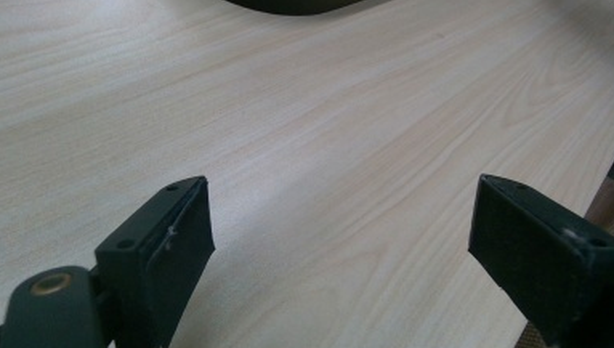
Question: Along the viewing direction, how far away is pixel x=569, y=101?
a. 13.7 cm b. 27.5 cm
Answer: b. 27.5 cm

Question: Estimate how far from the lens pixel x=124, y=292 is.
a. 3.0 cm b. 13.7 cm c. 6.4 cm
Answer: c. 6.4 cm

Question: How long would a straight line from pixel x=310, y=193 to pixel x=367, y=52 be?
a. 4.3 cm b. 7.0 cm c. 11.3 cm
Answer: c. 11.3 cm

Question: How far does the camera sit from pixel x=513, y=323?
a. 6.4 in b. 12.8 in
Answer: a. 6.4 in

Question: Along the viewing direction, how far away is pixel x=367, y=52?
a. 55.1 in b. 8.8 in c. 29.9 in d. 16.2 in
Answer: b. 8.8 in

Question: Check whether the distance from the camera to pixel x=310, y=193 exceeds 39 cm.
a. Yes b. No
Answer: b. No

